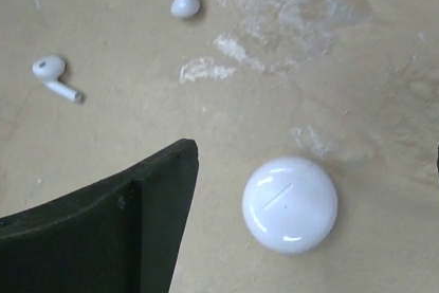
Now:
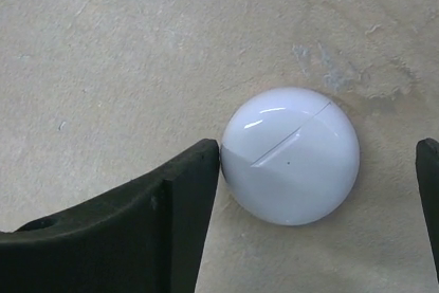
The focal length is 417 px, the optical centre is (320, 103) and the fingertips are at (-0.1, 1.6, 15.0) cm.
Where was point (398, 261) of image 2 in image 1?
[377, 285]
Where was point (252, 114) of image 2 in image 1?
[263, 175]
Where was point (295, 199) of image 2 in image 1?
[293, 232]
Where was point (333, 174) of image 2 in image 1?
[320, 213]
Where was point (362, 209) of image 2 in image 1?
[346, 244]
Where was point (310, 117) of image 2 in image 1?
[303, 174]
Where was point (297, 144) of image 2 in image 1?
[293, 192]
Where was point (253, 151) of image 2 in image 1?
[263, 199]
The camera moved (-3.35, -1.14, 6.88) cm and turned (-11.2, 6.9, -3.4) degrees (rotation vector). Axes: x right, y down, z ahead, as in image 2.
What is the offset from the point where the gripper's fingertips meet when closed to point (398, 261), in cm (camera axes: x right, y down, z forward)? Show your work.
In image 1: (377, 285)
Lens distortion: small
With the camera's turn undone = (377, 285) rotated by (11.2, -6.9, 3.4) degrees = (317, 195)
Disparity in x = 317 − 398 = -81 px
Pixels from centre = 317 − 320 = -3 px
Depth = (focal length × move right − pixels from centre × move ahead) ÷ disparity = (417 × (-3.35) − (-3) × 6.88) ÷ (-81) = (-1396.95 − (-20.64)) ÷ (-81) = -1376.31 ÷ (-81) = 17.0 cm
Right of the camera = (x − centre x) × depth ÷ focal length = (398 − 320) × 17.0 ÷ 417 = 3.2 cm
Down from the camera = (y − centre y) × depth ÷ focal length = (261 − 103) × 17.0 ÷ 417 = 6.4 cm
Offset = (right, down, depth) − fingertips = (3.2, 6.4, 17.0) − (-0.1, 1.6, 15.0) = (3.3, 4.8, 2.0) cm
Is that point where the fingertips would close? no
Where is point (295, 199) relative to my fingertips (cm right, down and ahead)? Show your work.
In image 1: (293, 232)
Lens distortion: small
With the camera's turn undone = (293, 232) rotated by (11.2, -6.9, 3.4) degrees = (239, 145)
Disparity in x = 239 − 295 = -56 px
Pixels from centre = 239 − 320 = -81 px
Depth = (focal length × move right − pixels from centre × move ahead) ÷ disparity = (417 × (-3.35) − (-81) × 6.88) ÷ (-56) = (-1396.95 − (-557.28)) ÷ (-56) = -839.67 ÷ (-56) = 15.0 cm
Right of the camera = (x − centre x) × depth ÷ focal length = (295 − 320) × 15.0 ÷ 417 = -0.9 cm
Down from the camera = (y − centre y) × depth ÷ focal length = (199 − 103) × 15.0 ÷ 417 = 3.5 cm
Offset = (right, down, depth) − fingertips = (-0.9, 3.5, 15.0) − (-0.1, 1.6, 15.0) = (-0.8, 1.9, 0.0) cm
Is that point where the fingertips would close? maybe
